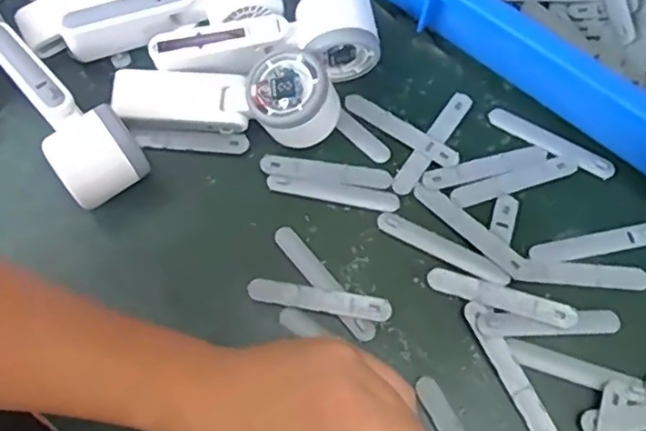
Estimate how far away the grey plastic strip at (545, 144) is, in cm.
46.5
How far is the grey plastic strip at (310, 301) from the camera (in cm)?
42.3
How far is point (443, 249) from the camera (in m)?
0.434
